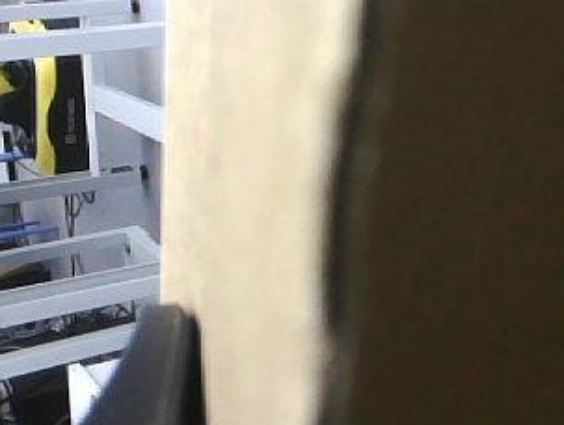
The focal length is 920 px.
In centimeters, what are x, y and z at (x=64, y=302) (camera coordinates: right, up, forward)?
(-52.4, -21.8, 220.8)

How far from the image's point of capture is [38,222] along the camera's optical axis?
432.0cm

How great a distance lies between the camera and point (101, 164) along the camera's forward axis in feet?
11.260

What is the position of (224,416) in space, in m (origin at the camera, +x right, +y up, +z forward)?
(-0.006, -0.020, 0.093)

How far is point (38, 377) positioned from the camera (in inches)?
92.88

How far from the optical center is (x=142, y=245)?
9.534 ft

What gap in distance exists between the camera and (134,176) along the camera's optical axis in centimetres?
314.1

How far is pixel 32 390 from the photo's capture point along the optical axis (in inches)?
91.48

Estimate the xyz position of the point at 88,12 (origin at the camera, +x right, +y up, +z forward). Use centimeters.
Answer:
(-70.8, 73.4, 328.6)

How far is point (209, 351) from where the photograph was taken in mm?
108

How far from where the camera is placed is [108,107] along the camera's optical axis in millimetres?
3105

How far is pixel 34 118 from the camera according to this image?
3877 mm
